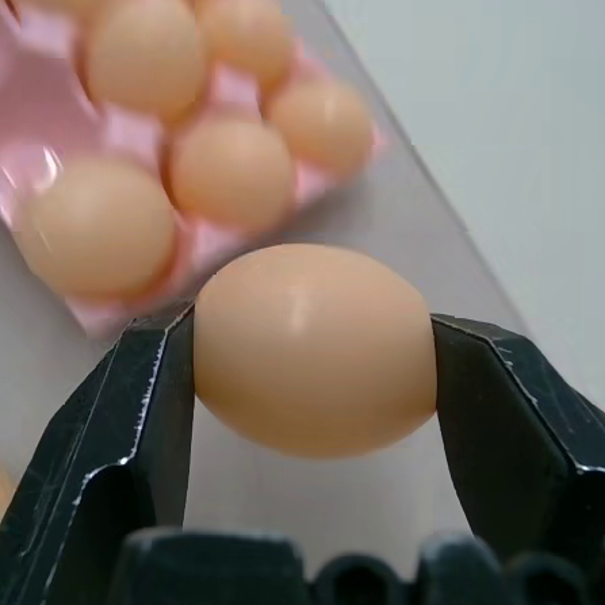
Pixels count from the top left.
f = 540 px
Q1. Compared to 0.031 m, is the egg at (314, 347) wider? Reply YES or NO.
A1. YES

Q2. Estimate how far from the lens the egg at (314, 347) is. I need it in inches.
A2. ~3.5 in

